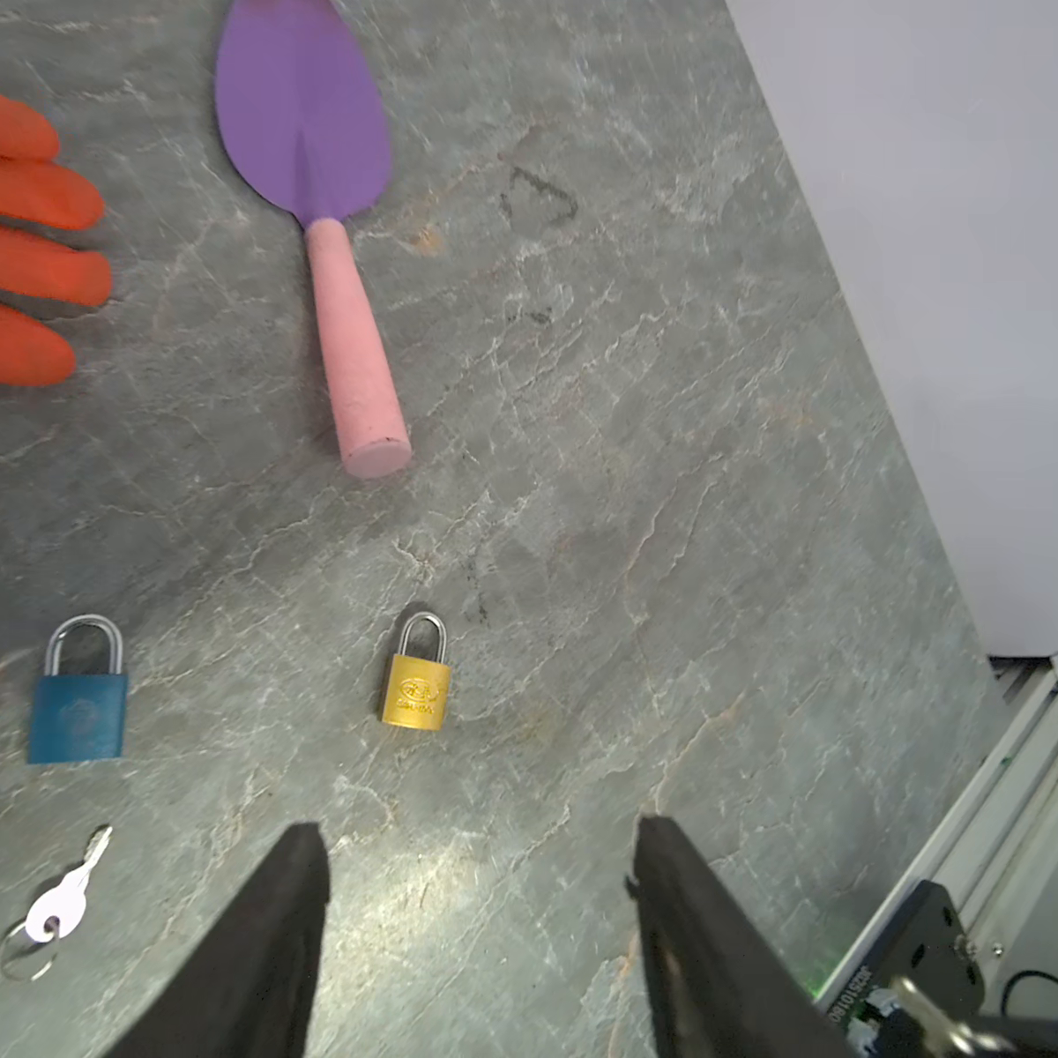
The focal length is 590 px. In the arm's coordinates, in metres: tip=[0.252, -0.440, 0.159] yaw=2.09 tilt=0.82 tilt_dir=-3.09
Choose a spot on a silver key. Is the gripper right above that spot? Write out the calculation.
Silver key: pixel (51, 920)
Going straight down, the gripper lands at: (298, 762)
Gap right in the image ≈ -0.071 m
Gap up in the image ≈ -0.037 m
Image right, in the arm's axes = (cos(yaw), sin(yaw)) = (cos(2.09), sin(2.09)) = (-0.496, 0.868)
Image up, in the arm's axes = (-sin(yaw), cos(yaw)) = (-0.868, -0.496)
Move = gap right × image right + gap up × image up = -0.071 × (-0.496, 0.868) + (-0.037) × (-0.868, -0.496) = (0.067, -0.043) m
Goal = tip + move = (0.252, -0.440) + (0.067, -0.043) = (0.319, -0.483) m
Distance to move = √(0.067² + (-0.043)²) = 0.080 m
Lined up (within 0.02 m)? 0.080 ≥ 0.02, so no
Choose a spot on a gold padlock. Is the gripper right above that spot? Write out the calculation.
Gold padlock: pixel (416, 696)
Going straight down, the gripper lands at: (298, 762)
Gap right in the image ≈ 0.040 m
Gap up in the image ≈ 0.022 m
Image right, in the arm's axes = (cos(yaw), sin(yaw)) = (cos(2.09), sin(2.09)) = (-0.496, 0.868)
Image up, in the arm's axes = (-sin(yaw), cos(yaw)) = (-0.868, -0.496)
Move = gap right × image right + gap up × image up = 0.040 × (-0.496, 0.868) + 0.022 × (-0.868, -0.496) = (-0.039, 0.024) m
Goal = tip + move = (0.252, -0.440) + (-0.039, 0.024) = (0.213, -0.416) m
Distance to move = √((-0.039)² + 0.024²) = 0.046 m
Lined up (within 0.02 m)? 0.046 ≥ 0.02, so no
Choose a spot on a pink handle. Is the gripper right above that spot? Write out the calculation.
Pink handle: pixel (375, 446)
Going straight down, the gripper lands at: (298, 762)
Gap right in the image ≈ 0.012 m
Gap up in the image ≈ 0.101 m
Image right, in the arm's axes = (cos(yaw), sin(yaw)) = (cos(2.09), sin(2.09)) = (-0.496, 0.868)
Image up, in the arm's axes = (-sin(yaw), cos(yaw)) = (-0.868, -0.496)
Move = gap right × image right + gap up × image up = 0.012 × (-0.496, 0.868) + 0.101 × (-0.868, -0.496) = (-0.094, -0.040) m
Goal = tip + move = (0.252, -0.440) + (-0.094, -0.040) = (0.158, -0.480) m
Distance to move = √((-0.094)² + (-0.040)²) = 0.102 m
Lined up (within 0.02 m)? 0.102 ≥ 0.02, so no
